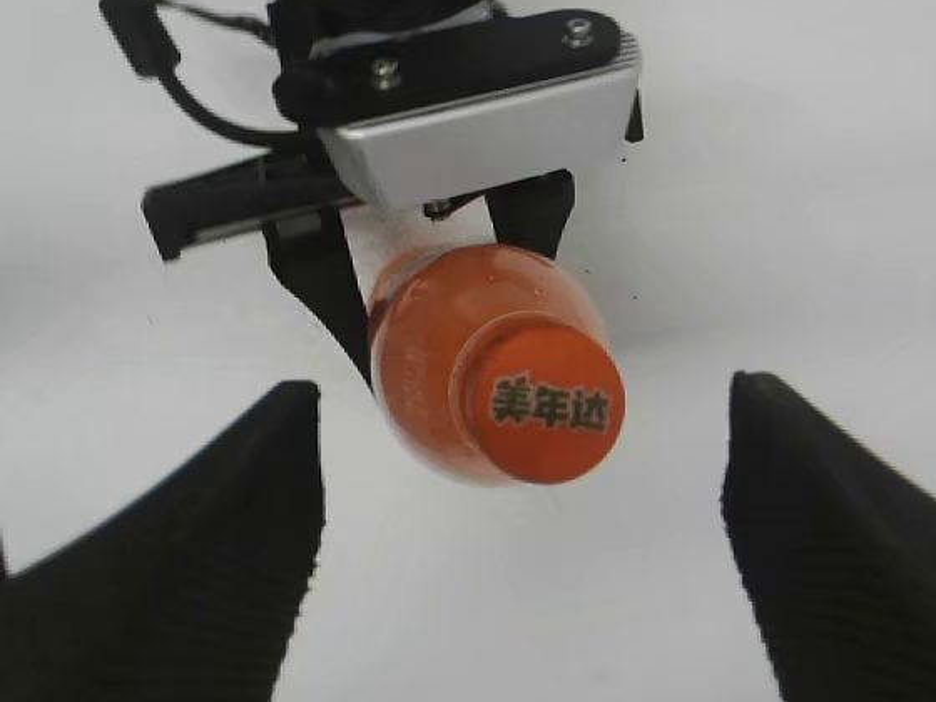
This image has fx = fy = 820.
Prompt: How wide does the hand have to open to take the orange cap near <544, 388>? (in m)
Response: 0.029 m

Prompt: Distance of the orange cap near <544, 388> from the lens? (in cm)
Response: Roughly 14.4 cm.

